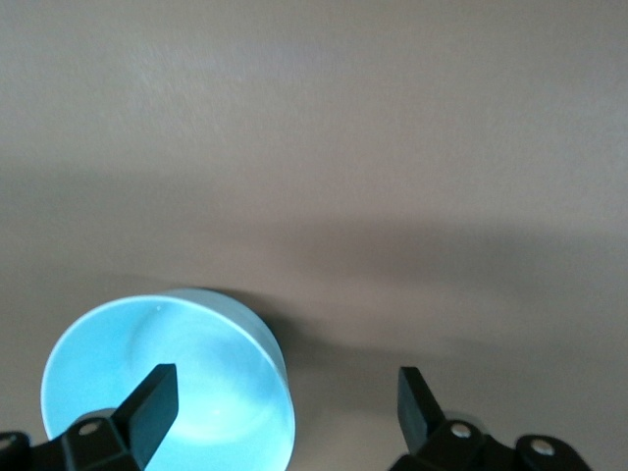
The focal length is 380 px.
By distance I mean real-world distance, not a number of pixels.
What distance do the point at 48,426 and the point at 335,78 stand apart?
21.1cm

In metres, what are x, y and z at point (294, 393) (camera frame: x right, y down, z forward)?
(-0.012, 0.089, 0.214)

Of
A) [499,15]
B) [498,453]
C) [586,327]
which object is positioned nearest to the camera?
[498,453]

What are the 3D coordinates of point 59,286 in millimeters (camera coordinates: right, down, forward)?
(-145, 28, 213)

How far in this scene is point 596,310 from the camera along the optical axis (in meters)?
0.195

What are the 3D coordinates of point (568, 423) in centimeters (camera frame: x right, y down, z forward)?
(13.8, 10.2, 20.6)

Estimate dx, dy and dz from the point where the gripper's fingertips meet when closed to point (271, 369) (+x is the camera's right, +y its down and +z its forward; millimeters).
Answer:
(-14, 13, 43)

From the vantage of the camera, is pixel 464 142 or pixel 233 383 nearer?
pixel 464 142

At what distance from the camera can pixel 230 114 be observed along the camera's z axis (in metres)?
0.190

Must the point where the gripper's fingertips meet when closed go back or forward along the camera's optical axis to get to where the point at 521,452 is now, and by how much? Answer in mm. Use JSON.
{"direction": "back", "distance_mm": 69}

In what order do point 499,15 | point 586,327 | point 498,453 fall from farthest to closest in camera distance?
point 586,327 > point 499,15 > point 498,453

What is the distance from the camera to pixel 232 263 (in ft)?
0.667

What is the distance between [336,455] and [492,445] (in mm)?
141

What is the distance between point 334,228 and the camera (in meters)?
0.197

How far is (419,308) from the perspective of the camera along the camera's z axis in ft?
0.659

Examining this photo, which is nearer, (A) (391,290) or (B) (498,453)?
(B) (498,453)

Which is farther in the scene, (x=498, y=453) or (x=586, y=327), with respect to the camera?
(x=586, y=327)

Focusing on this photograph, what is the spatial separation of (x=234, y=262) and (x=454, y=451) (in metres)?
0.140

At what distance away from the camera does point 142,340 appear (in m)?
0.208

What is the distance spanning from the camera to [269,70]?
0.608 ft

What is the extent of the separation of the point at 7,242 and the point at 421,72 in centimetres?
24.0

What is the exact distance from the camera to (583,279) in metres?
0.192

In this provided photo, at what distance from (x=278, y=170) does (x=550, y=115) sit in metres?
0.135

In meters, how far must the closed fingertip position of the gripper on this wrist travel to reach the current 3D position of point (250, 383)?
0.054

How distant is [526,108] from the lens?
0.181 meters

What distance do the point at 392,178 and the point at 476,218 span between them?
0.154ft

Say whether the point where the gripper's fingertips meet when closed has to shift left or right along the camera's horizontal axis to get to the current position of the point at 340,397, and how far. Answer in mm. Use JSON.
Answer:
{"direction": "right", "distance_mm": 24}
